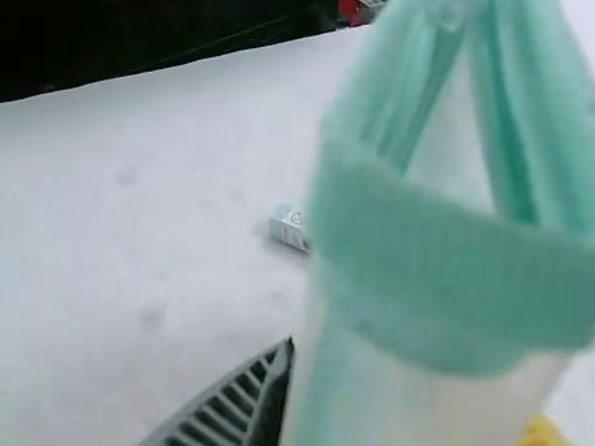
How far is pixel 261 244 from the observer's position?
0.34 metres

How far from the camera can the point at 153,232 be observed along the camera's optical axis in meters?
0.34

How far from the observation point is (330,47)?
1.619 ft

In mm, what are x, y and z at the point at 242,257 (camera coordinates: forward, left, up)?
(330, 31, -19)

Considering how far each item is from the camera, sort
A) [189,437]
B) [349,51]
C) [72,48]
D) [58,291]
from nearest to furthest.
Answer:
[189,437], [58,291], [349,51], [72,48]

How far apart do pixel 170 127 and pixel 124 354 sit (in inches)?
7.19

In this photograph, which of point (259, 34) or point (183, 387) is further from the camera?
point (259, 34)

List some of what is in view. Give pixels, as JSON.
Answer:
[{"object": "translucent pouch", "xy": [465, 245]}]

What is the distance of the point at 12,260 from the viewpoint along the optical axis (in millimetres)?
330

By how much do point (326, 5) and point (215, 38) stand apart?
0.449 feet

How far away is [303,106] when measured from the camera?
0.43m

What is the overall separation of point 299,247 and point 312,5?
16.82 inches

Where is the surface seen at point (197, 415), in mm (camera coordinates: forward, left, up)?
(102, 17, -33)

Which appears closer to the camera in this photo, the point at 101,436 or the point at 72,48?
the point at 101,436

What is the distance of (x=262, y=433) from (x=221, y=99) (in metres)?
0.36

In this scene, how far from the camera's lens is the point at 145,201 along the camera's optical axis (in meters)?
0.36

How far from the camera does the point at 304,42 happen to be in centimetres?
50.0

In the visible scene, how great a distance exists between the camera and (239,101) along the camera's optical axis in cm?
43.8
